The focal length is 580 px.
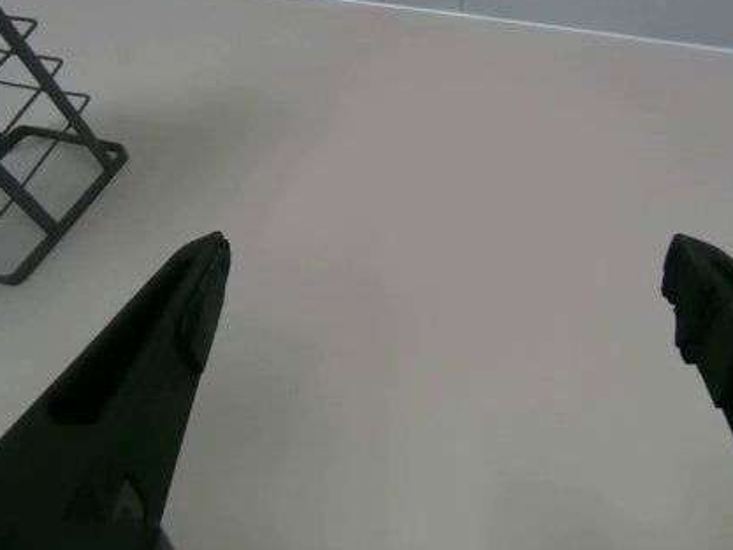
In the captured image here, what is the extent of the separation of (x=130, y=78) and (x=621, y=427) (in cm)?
52.3

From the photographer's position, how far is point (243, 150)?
1.623 feet

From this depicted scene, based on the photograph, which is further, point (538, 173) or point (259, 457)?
point (538, 173)

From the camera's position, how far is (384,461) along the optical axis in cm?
34.0

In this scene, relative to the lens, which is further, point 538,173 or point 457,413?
point 538,173

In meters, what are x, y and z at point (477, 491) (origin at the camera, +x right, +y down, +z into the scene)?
(0.063, 0.123, 0.326)

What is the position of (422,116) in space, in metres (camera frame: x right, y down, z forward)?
(0.050, -0.139, 0.501)

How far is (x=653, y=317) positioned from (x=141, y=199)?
0.40 metres

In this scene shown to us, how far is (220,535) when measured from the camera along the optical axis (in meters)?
0.33

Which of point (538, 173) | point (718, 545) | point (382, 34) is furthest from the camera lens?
point (382, 34)

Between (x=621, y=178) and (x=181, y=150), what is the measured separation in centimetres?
36.6

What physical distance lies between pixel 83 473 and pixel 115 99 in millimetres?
554

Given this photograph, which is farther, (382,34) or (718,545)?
(382,34)

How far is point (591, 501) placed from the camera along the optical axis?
1.035ft

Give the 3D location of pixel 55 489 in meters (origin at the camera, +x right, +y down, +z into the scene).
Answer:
(-0.034, 0.024, 0.066)

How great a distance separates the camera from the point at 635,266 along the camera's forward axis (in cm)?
39.6

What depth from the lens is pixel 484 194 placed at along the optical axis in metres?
0.45

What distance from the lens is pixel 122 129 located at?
0.53 metres

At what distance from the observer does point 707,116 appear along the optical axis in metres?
0.47

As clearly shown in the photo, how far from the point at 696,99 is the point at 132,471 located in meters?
0.55

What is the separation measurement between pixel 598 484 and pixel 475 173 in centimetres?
24.9

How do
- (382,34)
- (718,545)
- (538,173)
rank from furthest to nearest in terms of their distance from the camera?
(382,34) > (538,173) > (718,545)

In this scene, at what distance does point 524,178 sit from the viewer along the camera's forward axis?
1.482ft
